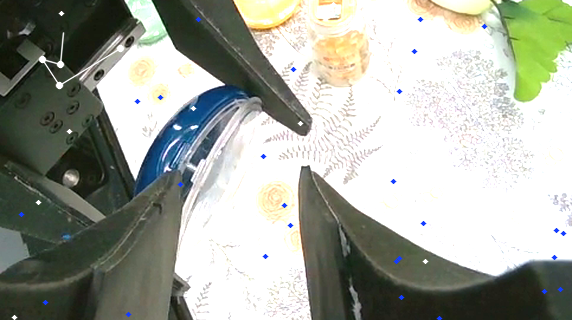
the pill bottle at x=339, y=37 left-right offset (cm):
right 7.5
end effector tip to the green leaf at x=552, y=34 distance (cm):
34.0
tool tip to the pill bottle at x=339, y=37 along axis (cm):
20.7
